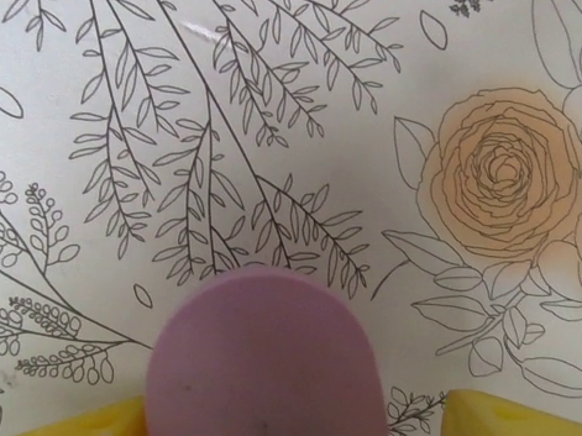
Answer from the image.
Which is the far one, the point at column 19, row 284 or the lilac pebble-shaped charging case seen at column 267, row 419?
the point at column 19, row 284
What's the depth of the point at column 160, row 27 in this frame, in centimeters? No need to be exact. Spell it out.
ten centimetres
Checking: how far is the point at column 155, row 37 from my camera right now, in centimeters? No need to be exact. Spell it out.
ten centimetres
